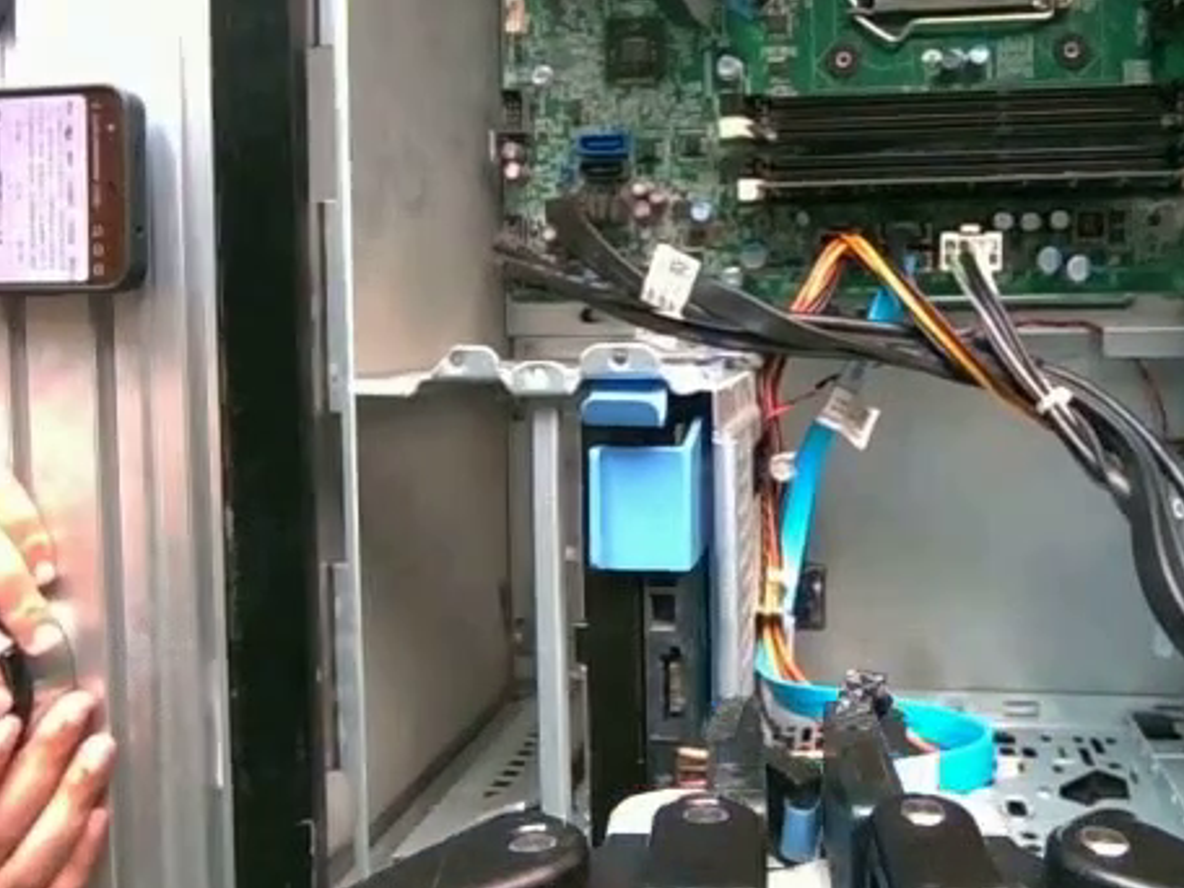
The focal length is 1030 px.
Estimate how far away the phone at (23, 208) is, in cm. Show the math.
Actual size ≈ 7.9 cm
Endpoints: (23, 89), (23, 292)
Apparent size = 292 − 89 = 203 px
Distance from the camera = focal length × actual size ÷ apparent size = 1030 × 7.9 ÷ 203 = 40.1 cm
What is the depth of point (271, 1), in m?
0.206
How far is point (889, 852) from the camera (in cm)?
10.3
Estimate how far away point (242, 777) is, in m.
0.211
